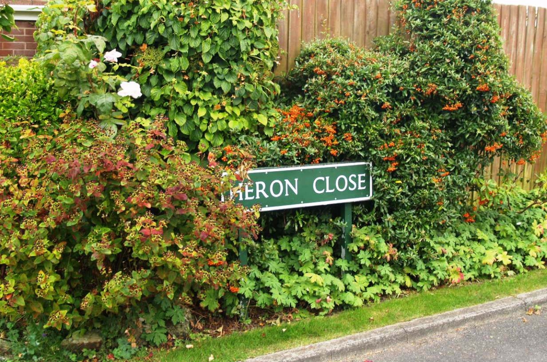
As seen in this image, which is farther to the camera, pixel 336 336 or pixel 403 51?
pixel 403 51

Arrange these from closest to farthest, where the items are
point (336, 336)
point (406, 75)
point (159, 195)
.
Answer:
point (159, 195), point (336, 336), point (406, 75)

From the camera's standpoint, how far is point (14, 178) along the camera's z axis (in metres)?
3.79

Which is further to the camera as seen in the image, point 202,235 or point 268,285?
point 268,285

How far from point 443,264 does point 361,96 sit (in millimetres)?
1794

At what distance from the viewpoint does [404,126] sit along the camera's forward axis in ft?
17.0

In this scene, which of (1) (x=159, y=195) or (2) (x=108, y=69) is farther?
(2) (x=108, y=69)

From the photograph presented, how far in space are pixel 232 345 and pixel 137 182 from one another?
1.40 metres

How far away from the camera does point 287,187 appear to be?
15.2ft

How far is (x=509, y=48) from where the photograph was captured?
700 centimetres

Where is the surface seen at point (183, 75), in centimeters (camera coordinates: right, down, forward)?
(-74, -86, 450)

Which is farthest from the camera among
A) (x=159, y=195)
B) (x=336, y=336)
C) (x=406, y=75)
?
(x=406, y=75)

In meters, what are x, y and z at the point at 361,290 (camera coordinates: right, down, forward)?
(0.79, 0.98, 4.95)

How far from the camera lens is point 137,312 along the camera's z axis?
156 inches

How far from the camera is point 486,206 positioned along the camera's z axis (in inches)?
249

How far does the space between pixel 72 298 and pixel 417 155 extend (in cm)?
312

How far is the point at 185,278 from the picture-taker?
3.59 meters

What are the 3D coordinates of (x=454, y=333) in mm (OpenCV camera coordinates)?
(1489, 1251, 4527)

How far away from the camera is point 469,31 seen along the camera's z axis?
17.0 feet

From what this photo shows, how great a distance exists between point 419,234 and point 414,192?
40cm

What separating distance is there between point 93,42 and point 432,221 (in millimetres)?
3367

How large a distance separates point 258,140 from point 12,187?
1956 mm

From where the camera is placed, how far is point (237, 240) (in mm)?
4559
